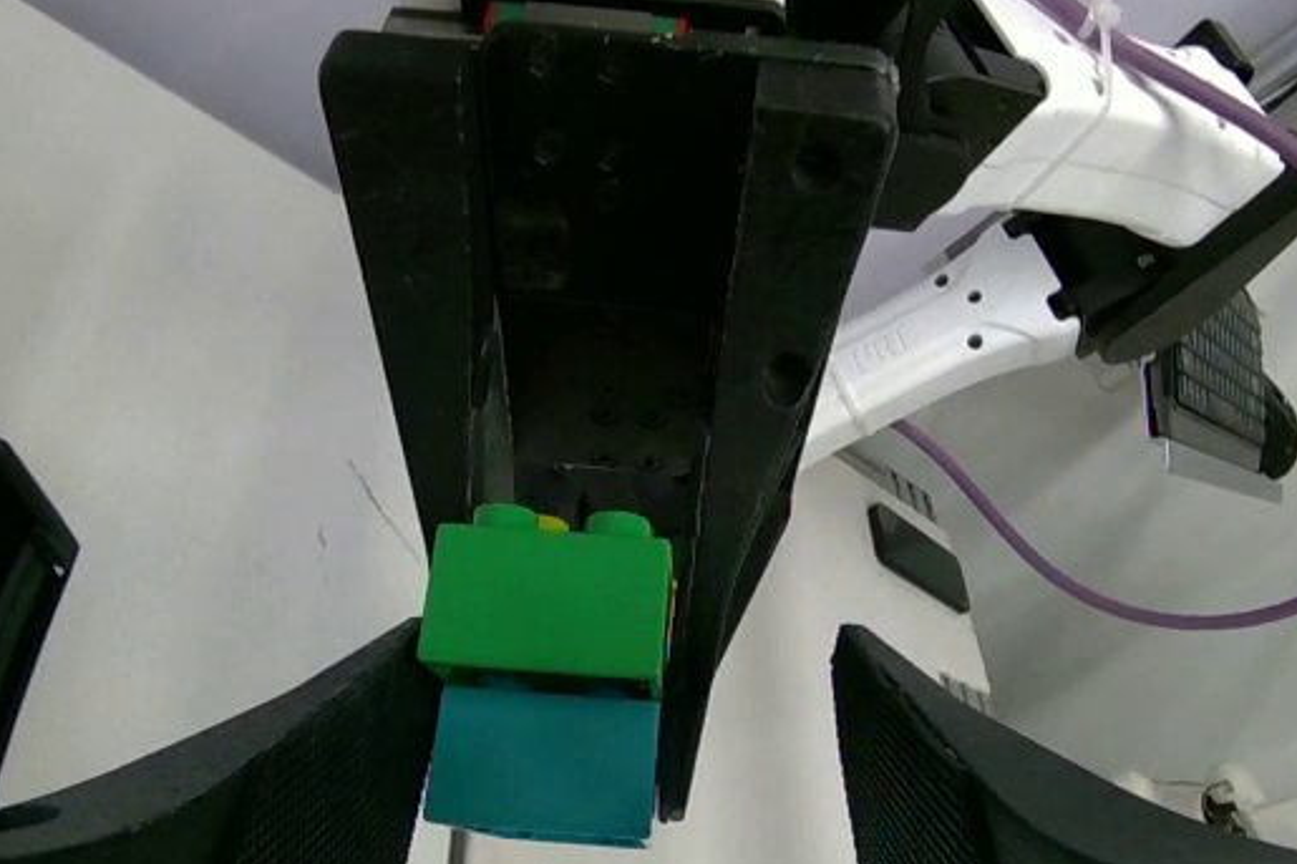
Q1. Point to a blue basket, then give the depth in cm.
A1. no blue basket visible

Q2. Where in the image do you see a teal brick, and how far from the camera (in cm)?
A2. (540, 764), 13.2cm

